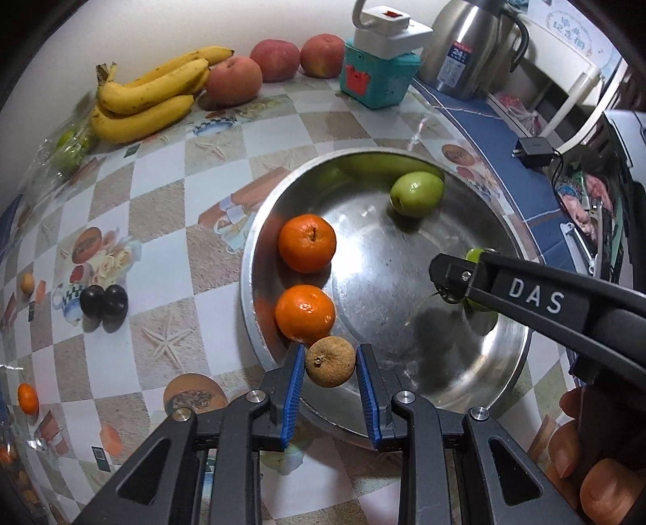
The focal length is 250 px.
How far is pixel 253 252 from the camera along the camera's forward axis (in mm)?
150

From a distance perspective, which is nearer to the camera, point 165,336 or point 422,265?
point 165,336

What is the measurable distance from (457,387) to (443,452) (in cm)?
14.6

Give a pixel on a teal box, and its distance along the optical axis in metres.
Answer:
(377, 79), 0.215 metres

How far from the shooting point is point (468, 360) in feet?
0.578

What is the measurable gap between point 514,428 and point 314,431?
7.74 inches

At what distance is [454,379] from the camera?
17.0 centimetres

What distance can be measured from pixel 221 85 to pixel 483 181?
33.8 cm

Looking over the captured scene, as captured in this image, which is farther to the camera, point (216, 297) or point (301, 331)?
point (216, 297)

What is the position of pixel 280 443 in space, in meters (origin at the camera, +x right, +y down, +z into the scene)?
(-0.014, 0.047, 0.061)

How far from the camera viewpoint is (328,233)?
0.530 ft

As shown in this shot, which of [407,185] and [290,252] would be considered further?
[407,185]

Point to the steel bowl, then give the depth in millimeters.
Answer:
(513, 375), 142 millimeters

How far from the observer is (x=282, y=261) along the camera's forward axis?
0.572 feet

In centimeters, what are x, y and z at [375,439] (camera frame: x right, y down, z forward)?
(1.4, 4.5, 6.1)

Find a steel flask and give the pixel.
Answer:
(464, 48)

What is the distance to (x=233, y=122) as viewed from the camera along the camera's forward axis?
0.227m

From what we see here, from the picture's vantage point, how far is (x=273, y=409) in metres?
0.070

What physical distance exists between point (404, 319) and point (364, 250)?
0.062 m

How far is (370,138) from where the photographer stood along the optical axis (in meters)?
0.238
